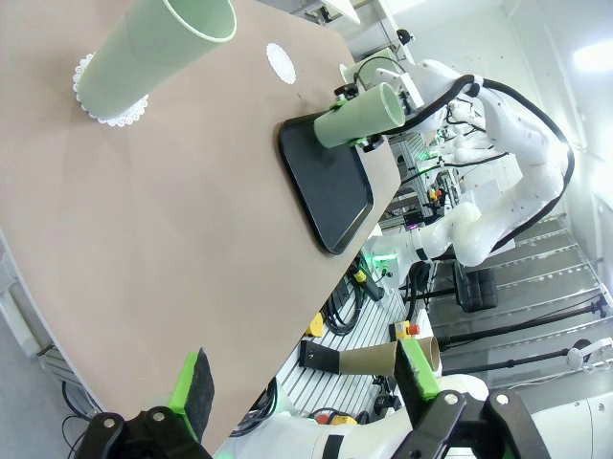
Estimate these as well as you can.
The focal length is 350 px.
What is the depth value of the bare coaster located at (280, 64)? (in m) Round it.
0.65
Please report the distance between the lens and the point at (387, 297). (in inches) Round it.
48
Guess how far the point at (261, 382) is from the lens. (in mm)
410
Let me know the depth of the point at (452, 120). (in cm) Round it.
239
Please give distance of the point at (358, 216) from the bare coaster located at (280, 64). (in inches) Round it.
15
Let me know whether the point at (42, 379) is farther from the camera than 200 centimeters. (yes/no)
no
